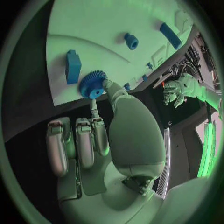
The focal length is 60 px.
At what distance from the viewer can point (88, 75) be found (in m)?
0.094

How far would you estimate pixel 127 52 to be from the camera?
0.078m

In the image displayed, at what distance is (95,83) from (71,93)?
0.052 metres

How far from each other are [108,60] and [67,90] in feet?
0.268

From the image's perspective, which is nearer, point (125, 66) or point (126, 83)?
point (125, 66)

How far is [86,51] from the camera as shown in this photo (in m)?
0.059

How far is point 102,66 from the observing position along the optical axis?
0.097m

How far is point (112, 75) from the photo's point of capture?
0.137m

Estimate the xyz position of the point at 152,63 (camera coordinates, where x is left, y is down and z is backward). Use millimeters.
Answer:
(-151, -140, -169)

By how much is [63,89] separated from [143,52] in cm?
17.2

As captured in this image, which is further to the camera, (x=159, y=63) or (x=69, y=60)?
(x=159, y=63)

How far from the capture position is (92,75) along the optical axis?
9.4 centimetres

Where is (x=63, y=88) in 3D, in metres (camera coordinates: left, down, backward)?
(0.078, -0.032, -0.085)

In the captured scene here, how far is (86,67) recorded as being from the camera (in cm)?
8.1

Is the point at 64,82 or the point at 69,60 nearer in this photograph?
the point at 69,60

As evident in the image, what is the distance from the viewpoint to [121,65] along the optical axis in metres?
0.120

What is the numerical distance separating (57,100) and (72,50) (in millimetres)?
85
